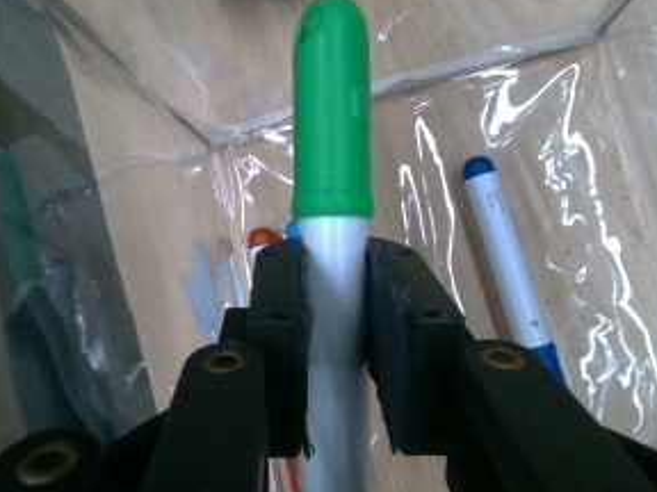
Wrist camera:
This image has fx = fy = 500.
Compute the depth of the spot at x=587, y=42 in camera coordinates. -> I'd say 24.4 centimetres.
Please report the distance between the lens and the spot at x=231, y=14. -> 26.3 centimetres or so.
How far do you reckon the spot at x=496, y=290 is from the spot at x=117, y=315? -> Just about 20.7 centimetres.
